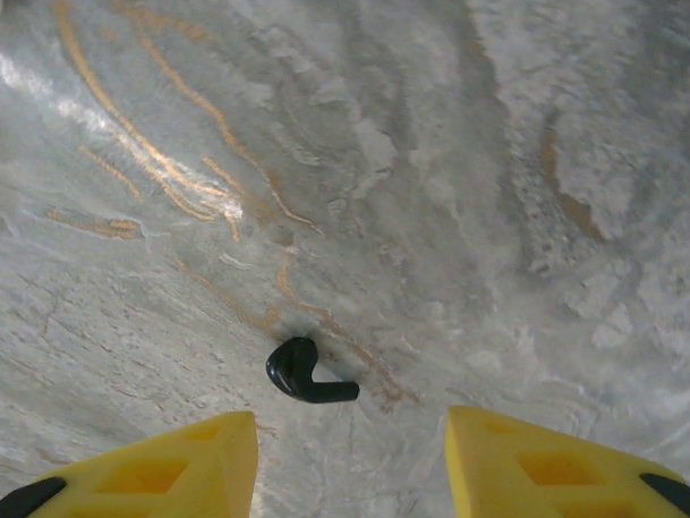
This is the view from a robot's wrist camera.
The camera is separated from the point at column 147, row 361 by 0.142 m.
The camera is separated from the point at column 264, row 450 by 0.167 m.
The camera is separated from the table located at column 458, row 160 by 0.103 m.
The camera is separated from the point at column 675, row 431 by 0.158 m.
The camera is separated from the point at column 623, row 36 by 0.088 m.
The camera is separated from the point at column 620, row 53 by 0.090 m.
